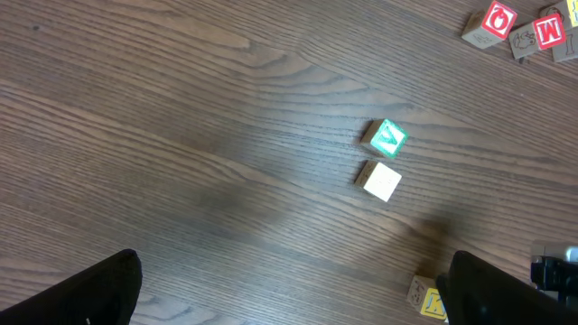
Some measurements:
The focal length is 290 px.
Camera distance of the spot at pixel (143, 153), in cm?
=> 29.4 centimetres.
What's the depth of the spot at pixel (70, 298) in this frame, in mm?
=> 64 millimetres.
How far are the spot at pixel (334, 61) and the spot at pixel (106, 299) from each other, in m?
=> 0.288 metres.
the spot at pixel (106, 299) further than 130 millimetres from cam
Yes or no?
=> No.
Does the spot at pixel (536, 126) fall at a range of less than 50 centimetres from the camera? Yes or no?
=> Yes.
